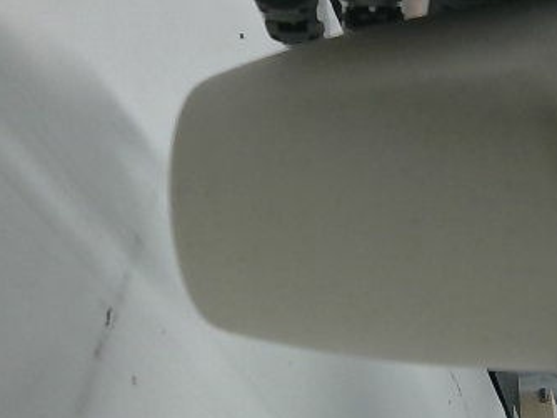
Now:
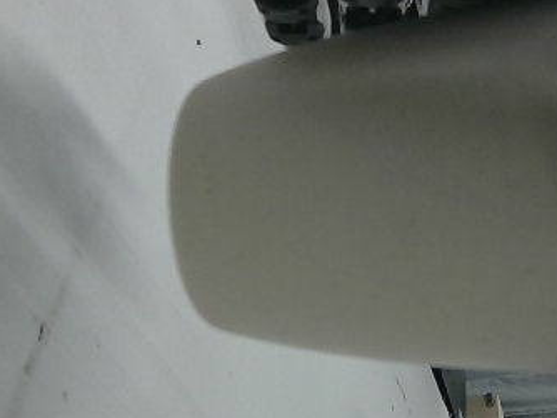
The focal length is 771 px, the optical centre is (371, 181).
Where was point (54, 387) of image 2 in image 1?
[123, 372]
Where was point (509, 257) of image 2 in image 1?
moved
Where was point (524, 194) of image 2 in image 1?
moved
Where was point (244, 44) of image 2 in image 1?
hidden
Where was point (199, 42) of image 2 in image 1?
[243, 34]
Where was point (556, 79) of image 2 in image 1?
moved
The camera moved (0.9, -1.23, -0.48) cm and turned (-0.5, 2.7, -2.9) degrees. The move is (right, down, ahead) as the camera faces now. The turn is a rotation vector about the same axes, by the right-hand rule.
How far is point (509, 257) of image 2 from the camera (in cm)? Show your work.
Same point in image 1: it moved, so can't triangulate
Estimated depth ≈ 10.6 cm
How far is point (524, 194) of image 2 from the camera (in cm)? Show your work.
Same point in image 1: it moved, so can't triangulate
Estimated depth ≈ 10.5 cm
